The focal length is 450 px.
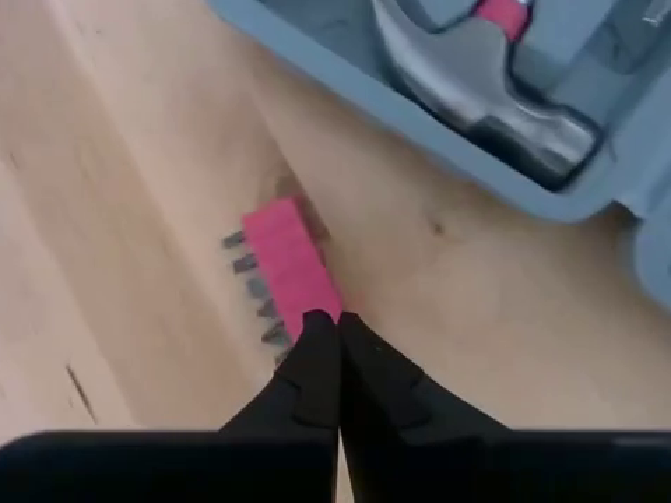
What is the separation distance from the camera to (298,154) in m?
0.144

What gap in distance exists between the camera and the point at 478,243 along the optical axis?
0.456 feet

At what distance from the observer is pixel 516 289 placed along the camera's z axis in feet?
0.453

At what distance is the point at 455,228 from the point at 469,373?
1.74 inches

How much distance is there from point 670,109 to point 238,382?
0.139 meters

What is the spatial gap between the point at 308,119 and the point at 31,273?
0.111 metres

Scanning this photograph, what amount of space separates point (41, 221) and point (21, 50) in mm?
62

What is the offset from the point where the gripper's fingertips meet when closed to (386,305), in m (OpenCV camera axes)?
(0.014, -0.004, 0.032)

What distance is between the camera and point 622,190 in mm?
113

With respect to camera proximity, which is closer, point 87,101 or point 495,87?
point 495,87

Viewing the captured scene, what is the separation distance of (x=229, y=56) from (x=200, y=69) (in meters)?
0.011

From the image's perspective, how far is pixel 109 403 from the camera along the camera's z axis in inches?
5.88

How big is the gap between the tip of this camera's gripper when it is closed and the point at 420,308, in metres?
0.039

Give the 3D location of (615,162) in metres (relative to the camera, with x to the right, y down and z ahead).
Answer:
(0.067, -0.021, 0.114)

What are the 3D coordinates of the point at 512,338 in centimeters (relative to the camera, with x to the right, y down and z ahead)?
(5.2, 2.6, 13.8)

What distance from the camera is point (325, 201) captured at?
0.143m

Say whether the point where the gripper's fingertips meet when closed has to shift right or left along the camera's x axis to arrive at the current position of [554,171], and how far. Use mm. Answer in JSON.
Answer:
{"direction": "right", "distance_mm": 53}

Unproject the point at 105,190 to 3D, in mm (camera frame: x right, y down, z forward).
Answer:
(-79, -21, 150)

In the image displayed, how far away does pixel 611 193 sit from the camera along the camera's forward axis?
11.3 cm

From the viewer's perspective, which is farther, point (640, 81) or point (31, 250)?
point (31, 250)

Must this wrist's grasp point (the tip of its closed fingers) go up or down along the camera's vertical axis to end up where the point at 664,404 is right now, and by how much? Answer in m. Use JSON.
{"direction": "down", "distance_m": 0.024}

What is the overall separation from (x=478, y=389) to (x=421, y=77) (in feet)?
0.298

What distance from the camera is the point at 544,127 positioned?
0.385ft

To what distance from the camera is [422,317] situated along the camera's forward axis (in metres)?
0.141

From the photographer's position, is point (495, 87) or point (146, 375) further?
point (146, 375)
